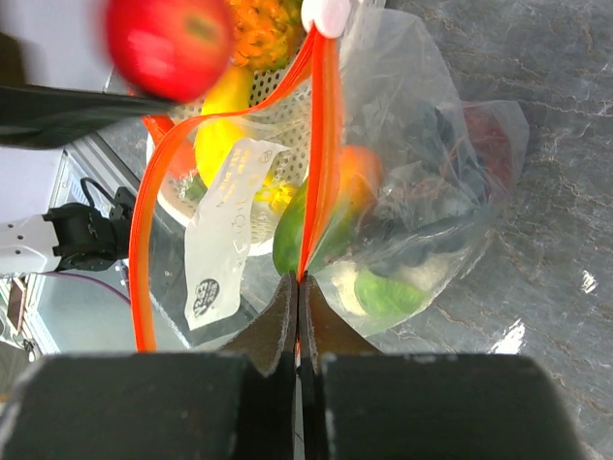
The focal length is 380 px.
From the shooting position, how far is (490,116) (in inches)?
12.80

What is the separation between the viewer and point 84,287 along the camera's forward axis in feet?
2.445

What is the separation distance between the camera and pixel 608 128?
28.2cm

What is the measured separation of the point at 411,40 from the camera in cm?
35.0

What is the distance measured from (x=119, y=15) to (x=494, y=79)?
0.943 feet

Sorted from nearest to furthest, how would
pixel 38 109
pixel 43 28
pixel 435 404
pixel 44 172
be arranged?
pixel 435 404
pixel 38 109
pixel 43 28
pixel 44 172

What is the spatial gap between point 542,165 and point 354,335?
29.5cm

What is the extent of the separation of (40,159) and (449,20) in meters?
0.764

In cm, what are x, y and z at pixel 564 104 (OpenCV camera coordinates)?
(20.3, -9.9, 29.6)

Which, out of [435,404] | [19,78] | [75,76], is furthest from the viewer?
[75,76]

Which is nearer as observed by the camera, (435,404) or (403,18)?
(435,404)

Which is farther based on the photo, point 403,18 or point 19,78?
point 403,18

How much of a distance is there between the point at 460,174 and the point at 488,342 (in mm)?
153

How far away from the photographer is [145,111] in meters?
0.215

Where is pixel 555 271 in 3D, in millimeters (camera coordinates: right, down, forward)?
(203, 34, 308)

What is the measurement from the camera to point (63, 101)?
18.1 centimetres

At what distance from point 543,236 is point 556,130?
85mm

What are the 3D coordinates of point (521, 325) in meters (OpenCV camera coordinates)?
(0.185, 0.082, 0.324)

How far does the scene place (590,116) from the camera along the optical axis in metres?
0.288

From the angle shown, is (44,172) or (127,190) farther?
(44,172)

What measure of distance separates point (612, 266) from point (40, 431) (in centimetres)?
36.2

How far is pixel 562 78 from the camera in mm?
296

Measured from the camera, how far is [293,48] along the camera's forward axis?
1.231 feet
